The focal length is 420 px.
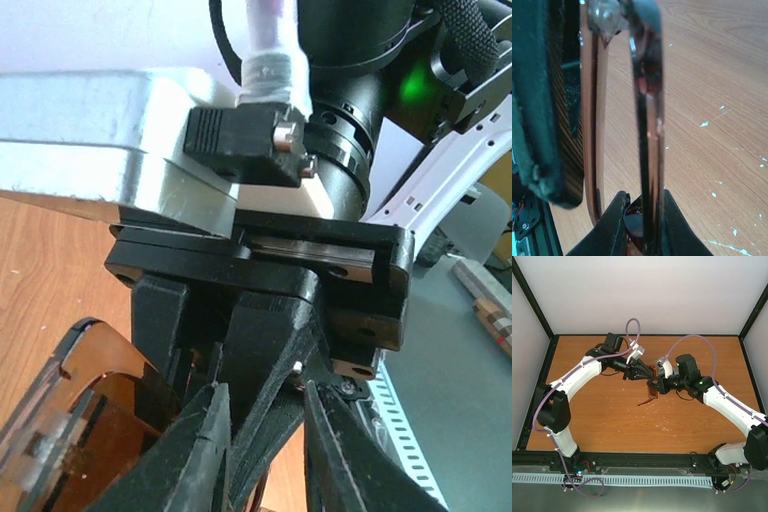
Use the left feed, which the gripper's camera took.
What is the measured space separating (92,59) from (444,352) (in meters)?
0.678

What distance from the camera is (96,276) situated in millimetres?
464

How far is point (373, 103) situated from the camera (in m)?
0.173

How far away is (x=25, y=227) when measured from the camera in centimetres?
46.9

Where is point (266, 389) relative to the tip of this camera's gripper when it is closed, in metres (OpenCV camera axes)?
(0.001, -0.001, 0.012)

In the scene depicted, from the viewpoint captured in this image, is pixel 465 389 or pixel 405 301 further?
pixel 465 389

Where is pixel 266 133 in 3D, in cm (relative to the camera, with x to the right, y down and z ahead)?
(0.2, -2.1, 7.0)

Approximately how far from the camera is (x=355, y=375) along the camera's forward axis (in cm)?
15.4

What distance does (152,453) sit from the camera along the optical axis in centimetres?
6.3

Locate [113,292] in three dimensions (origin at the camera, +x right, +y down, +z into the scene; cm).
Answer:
(-15.5, 4.0, 45.6)

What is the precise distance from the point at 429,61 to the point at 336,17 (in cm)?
6.6

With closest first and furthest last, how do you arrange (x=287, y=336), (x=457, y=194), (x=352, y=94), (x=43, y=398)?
(x=43, y=398) < (x=287, y=336) < (x=352, y=94) < (x=457, y=194)

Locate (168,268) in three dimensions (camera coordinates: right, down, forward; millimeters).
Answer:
(-26, 4, 125)

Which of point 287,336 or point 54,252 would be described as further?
point 54,252

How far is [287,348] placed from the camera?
0.107 metres

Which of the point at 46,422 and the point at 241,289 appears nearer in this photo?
the point at 46,422

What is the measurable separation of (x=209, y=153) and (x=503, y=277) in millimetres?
3269

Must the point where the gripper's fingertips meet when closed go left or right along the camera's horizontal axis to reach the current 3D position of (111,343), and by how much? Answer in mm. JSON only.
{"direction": "left", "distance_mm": 31}

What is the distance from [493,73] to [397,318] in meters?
0.124

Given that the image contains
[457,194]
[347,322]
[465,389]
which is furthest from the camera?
[465,389]

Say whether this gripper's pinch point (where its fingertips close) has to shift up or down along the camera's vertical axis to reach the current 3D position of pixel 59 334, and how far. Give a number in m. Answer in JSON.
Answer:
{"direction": "down", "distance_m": 0.038}

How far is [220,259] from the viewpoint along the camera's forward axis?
0.400ft

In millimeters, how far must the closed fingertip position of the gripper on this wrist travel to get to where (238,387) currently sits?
15

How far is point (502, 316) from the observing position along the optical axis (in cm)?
75.4

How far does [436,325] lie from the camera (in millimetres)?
700

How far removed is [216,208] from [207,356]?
2.49 inches

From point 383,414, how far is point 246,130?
496 millimetres
